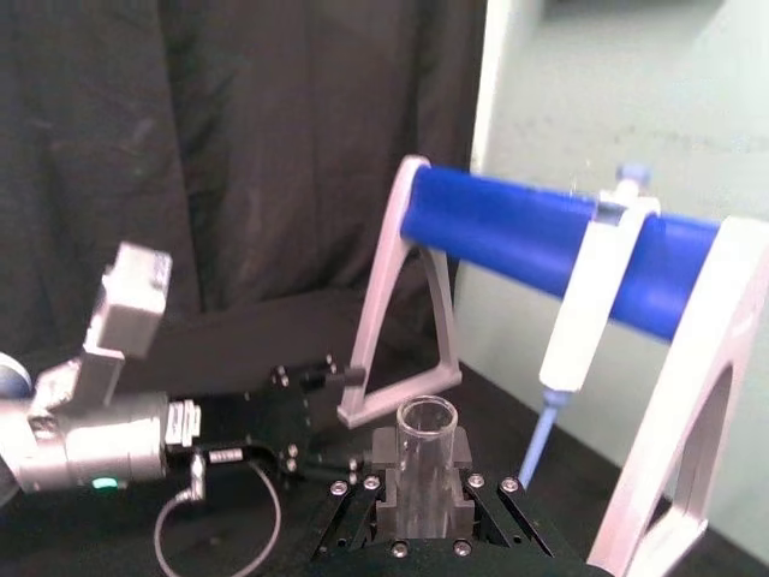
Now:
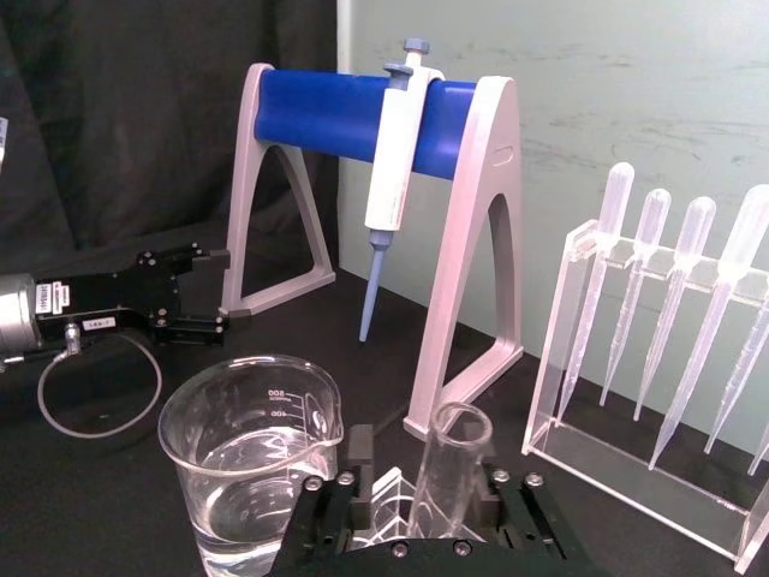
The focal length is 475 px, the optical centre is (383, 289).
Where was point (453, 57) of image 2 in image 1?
[611, 140]
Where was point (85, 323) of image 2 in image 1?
[212, 454]
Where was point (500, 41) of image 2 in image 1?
[672, 124]
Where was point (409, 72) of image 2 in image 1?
[624, 209]
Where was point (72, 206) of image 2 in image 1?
[204, 271]
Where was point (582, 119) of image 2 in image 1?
out of view
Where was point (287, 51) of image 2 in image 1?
[426, 127]
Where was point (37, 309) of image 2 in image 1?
[168, 436]
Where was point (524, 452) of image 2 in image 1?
out of view
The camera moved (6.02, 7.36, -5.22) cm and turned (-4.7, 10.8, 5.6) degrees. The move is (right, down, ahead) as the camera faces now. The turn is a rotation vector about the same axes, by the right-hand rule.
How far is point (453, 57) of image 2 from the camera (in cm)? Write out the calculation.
Match in image 1: (611, 140)
Lens distortion: small
Corrected for the turn = (611, 140) rotated by (4.7, -10.8, -5.6) degrees = (498, 91)
Parallax in x = 498 - 453 = 45 px
Pixels from centre = 498 - 383 = 115 px
Depth = (focal length * move right - pixels from centre * move ahead) / parallax = (475 * 6.02 - 115 * (-5.22)) / 45 = (2859.5 - (-600.3)) / 45 = 3459.8 / 45 = 76.9 cm
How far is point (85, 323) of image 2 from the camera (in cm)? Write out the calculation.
Match in image 1: (212, 454)
Lens distortion: small
Corrected for the turn = (212, 454) rotated by (4.7, -10.8, -5.6) degrees = (126, 445)
Parallax in y = 445 - 323 = 122 px
Pixels from centre = 445 - 289 = 156 px
Depth = (focal length * move down - pixels from centre * move ahead) / parallax = (475 * 7.36 - 156 * (-5.22)) / 122 = (3496 - (-814.32)) / 122 = 4310.32 / 122 = 35.3 cm
